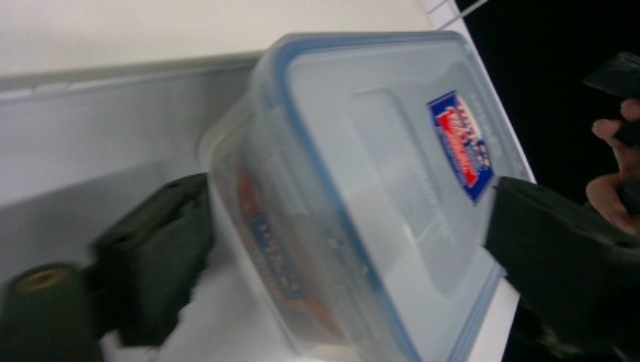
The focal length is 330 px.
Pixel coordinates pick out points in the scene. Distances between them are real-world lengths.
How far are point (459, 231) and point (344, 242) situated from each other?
6.7cm

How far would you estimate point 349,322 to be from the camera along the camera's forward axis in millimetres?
101

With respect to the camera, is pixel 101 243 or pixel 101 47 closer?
pixel 101 243

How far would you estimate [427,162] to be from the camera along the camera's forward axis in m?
0.13

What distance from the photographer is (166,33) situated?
0.14 m

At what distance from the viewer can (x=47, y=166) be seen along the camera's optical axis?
10.5 cm

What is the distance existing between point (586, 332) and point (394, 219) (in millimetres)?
55

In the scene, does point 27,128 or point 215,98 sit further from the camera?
point 215,98

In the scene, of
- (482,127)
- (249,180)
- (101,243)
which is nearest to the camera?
(101,243)

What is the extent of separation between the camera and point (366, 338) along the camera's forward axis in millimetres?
100

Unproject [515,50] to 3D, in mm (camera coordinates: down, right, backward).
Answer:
(-205, 306, -510)

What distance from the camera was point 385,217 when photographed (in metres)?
0.11

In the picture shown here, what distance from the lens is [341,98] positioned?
0.11 meters

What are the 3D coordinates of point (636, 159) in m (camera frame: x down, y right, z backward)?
(-0.016, 0.231, -0.237)

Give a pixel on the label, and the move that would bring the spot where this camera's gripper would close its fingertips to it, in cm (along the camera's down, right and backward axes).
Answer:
(459,142), offset (-2.7, 5.9, -4.7)

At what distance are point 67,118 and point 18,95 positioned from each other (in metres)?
0.01

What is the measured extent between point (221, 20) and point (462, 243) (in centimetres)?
15.0

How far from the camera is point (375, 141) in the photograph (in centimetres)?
11.4
